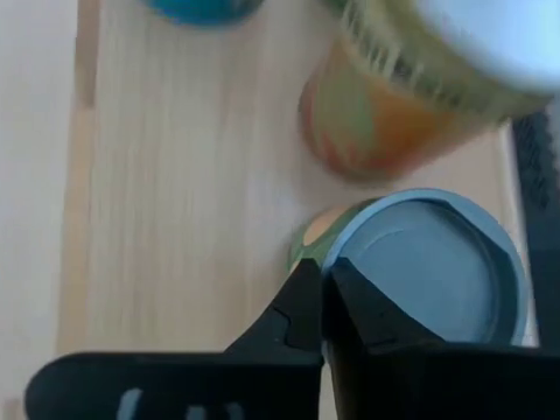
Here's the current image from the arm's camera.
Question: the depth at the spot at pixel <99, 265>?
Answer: 153 mm

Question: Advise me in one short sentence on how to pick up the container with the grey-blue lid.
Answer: Grip it gently around its sides and keep it upright as you lift.

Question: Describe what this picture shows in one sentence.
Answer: A black gripper is positioned over a container with a grey-blue round lid on a pale wooden surface, with a blurry orange and green container beside it and part of a blue object at the top edge.

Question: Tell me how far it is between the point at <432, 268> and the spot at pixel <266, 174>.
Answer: 82 mm

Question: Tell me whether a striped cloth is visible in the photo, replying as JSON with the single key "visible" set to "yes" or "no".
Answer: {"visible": "no"}

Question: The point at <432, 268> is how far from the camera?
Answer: 119 mm

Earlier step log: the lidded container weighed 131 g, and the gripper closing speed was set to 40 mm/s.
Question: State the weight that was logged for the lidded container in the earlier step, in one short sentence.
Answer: The lidded container weighed 131 g.

